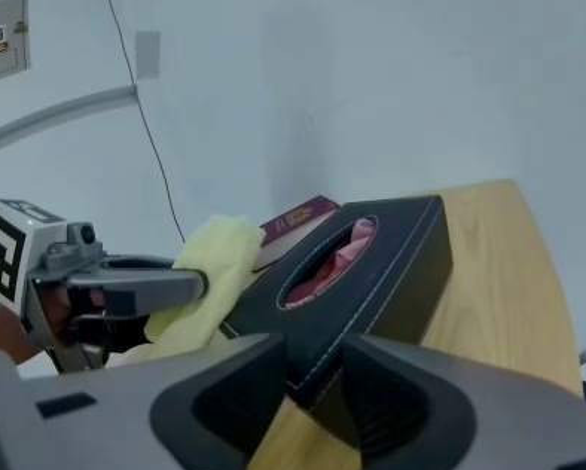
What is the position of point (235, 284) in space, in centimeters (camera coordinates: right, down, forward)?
(-4.8, 4.1, 18.2)

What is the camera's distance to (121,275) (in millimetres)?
143

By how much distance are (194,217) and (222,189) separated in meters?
0.24

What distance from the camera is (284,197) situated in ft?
2.14

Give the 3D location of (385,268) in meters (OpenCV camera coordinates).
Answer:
(0.064, 0.024, 0.146)

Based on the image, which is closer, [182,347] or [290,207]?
[182,347]

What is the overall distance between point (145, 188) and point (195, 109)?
36.7 cm

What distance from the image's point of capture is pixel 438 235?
17.9 cm

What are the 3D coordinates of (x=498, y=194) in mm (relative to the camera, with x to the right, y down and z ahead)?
(339, -65, 282)

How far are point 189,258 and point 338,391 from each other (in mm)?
147

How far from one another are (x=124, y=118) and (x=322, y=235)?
96.3 cm

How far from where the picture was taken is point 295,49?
0.42 meters

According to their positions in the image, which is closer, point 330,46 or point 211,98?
point 330,46

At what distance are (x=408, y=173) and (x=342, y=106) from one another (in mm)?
201

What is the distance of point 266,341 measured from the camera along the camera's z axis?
0.324 feet

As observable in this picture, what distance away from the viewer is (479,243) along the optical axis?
0.753ft

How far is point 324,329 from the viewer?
0.13 metres

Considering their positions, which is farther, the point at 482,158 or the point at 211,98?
the point at 211,98

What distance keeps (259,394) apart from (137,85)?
3.598 feet

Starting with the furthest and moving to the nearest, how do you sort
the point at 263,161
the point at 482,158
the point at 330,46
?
the point at 263,161 → the point at 330,46 → the point at 482,158

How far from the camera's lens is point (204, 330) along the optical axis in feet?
0.58

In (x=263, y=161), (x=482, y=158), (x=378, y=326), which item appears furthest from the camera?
(x=263, y=161)

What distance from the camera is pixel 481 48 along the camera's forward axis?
0.23 metres
